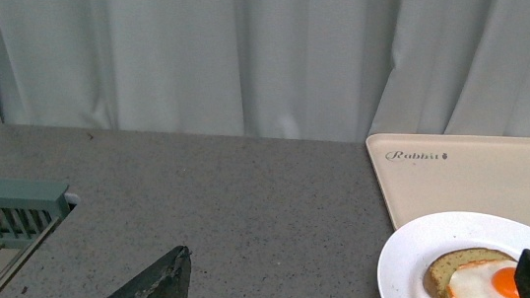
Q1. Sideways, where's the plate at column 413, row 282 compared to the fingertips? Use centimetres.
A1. right 8.6

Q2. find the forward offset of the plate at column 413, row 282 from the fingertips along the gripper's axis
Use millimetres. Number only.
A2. 205

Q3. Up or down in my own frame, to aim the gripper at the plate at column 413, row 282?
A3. down

